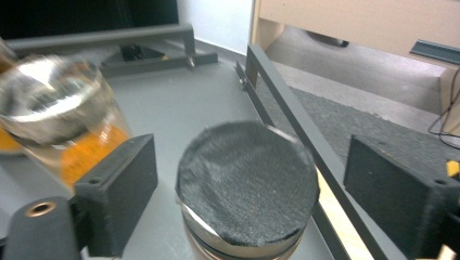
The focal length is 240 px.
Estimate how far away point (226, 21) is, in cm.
158.5
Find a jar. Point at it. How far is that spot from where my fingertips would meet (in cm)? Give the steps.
Where the fingertips would meet: pixel (248, 148), depth ≈ 11.2 cm
Jar: pixel (61, 116), depth ≈ 11.1 cm
Forward = object depth − fingertip depth = 11.1 − 11.2 = -0.1 cm
Right of the fingertips ≈ -8.9 cm
Down from the fingertips ≈ -1.5 cm
Total distance = √(forward² + right² + down²) = √((-0.1)² + (-8.9)² + (-1.5)²) = 9.0 cm
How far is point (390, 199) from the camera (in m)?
0.08
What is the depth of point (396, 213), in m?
0.07
